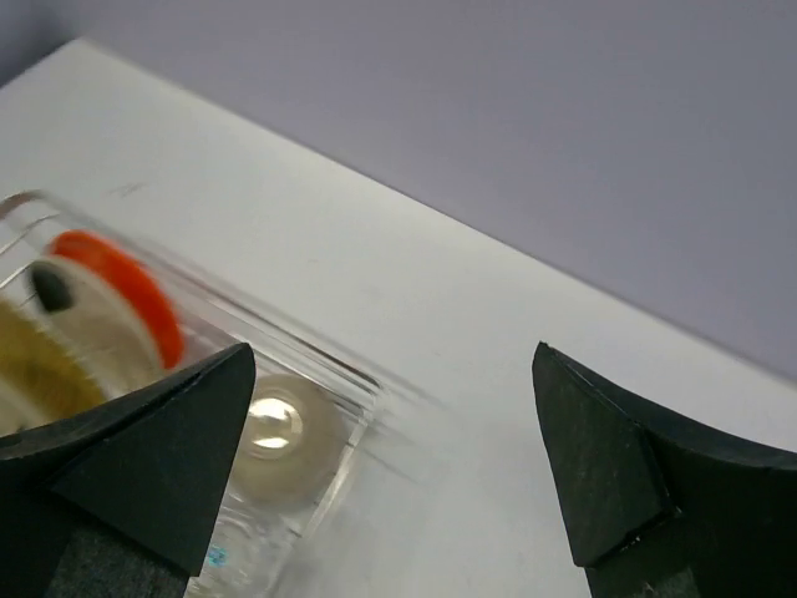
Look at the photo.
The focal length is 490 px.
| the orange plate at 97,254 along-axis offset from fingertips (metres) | 0.20 |
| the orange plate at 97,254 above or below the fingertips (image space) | above |
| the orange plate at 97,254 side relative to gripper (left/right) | left |
